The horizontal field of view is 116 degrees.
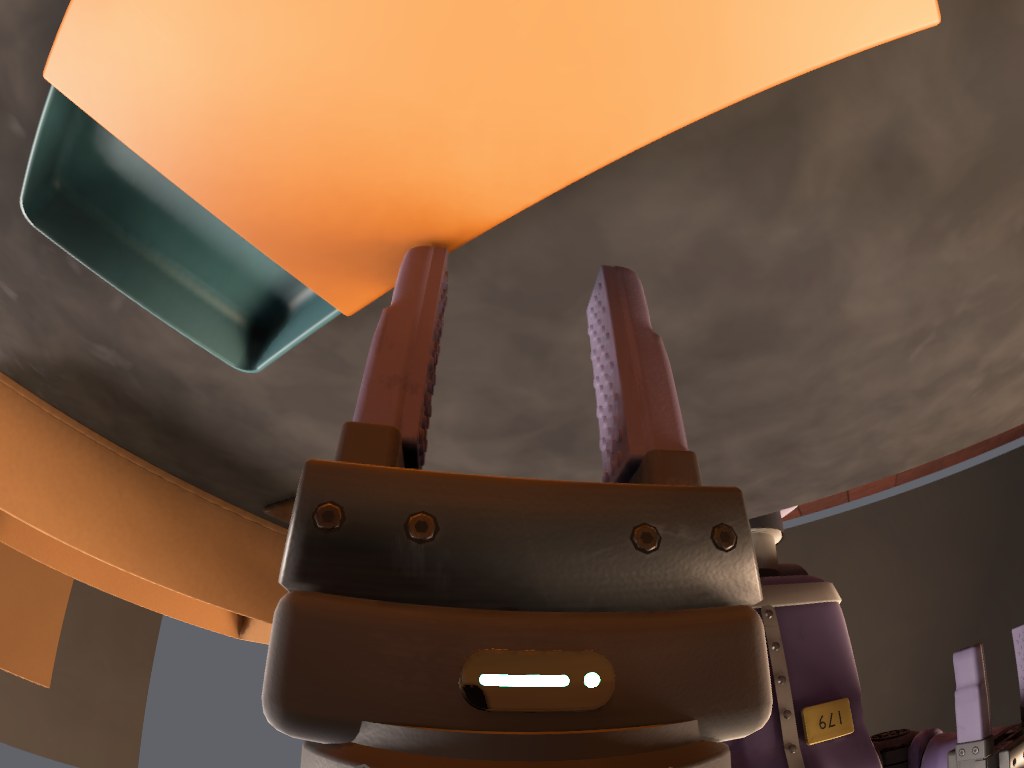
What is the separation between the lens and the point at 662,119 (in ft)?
0.292

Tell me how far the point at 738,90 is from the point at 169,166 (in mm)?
130

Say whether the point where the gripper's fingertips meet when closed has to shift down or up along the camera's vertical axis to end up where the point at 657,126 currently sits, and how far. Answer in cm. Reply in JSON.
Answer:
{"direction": "up", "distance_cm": 2.5}

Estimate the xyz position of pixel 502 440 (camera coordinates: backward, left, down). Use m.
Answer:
(-0.286, 0.005, 0.032)

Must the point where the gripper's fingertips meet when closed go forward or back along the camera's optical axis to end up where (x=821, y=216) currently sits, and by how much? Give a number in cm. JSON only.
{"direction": "forward", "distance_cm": 2.3}

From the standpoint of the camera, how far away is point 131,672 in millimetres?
1482

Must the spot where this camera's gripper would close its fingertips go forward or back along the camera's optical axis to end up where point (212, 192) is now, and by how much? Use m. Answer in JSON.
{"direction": "back", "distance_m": 0.023}

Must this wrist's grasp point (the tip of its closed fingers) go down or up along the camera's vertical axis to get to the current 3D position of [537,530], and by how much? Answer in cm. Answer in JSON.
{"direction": "down", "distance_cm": 4.7}

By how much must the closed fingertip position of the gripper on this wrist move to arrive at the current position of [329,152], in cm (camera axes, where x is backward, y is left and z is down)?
(3.0, 4.2, -2.4)

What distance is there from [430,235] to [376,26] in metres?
0.052

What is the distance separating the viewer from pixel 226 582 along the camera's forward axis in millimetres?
381

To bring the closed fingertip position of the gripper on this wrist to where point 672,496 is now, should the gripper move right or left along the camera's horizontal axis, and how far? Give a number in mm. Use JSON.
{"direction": "right", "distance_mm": 22}

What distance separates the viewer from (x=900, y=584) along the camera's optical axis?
1962 mm

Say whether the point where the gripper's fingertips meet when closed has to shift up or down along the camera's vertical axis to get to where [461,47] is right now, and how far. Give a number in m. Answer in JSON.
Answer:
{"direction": "up", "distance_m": 0.035}

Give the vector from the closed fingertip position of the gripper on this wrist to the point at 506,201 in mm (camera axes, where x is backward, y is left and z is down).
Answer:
(19, 4, -14)

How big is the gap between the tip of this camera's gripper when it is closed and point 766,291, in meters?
0.114

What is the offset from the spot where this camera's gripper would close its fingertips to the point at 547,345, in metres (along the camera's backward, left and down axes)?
(-0.089, -0.013, 0.010)

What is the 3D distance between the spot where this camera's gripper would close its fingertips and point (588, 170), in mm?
36

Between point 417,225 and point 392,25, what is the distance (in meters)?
0.048

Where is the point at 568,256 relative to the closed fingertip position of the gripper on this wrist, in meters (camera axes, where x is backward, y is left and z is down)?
(-0.049, -0.018, -0.019)
